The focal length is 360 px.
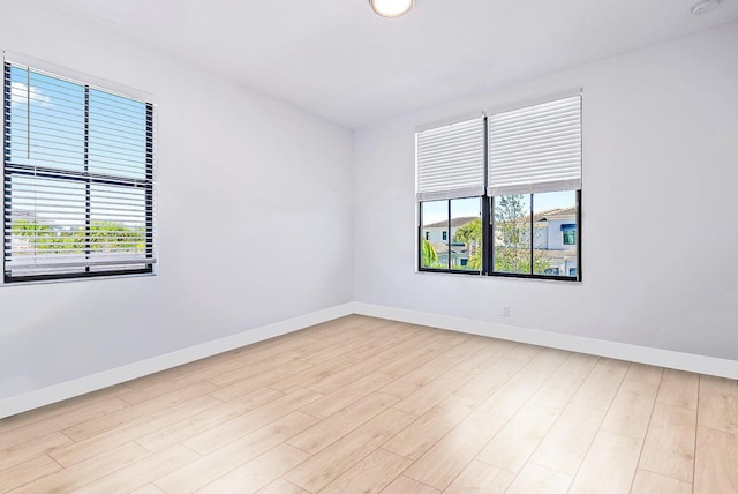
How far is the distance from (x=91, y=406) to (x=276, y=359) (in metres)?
1.38

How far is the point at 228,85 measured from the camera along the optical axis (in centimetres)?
364

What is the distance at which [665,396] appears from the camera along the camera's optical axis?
2.56 meters

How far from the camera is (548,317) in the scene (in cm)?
369

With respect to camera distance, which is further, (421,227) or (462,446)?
(421,227)

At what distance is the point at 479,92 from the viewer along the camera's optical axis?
405 centimetres

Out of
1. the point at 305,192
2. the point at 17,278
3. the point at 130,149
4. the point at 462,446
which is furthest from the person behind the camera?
the point at 305,192

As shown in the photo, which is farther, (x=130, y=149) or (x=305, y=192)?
(x=305, y=192)

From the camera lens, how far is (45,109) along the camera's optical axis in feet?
8.23

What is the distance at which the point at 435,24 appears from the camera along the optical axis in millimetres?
2760

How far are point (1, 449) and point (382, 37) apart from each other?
3.65 meters

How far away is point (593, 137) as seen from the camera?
3.42m

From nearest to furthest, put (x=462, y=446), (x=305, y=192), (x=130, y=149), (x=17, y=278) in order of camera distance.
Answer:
(x=462, y=446) → (x=17, y=278) → (x=130, y=149) → (x=305, y=192)

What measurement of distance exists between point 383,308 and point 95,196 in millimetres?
3449

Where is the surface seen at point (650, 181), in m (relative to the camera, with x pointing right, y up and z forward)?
(2.47, 0.57, 3.15)

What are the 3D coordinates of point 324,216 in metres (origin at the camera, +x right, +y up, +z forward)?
(-0.60, 0.41, 4.83)

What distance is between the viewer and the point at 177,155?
3.22 meters

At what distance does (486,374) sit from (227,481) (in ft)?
6.88

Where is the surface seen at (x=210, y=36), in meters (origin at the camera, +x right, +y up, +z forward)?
(-1.28, 1.69, 2.89)

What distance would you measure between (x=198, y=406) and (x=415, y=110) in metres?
3.97

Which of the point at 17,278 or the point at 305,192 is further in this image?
the point at 305,192

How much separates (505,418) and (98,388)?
2950 millimetres

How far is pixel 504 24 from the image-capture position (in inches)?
109
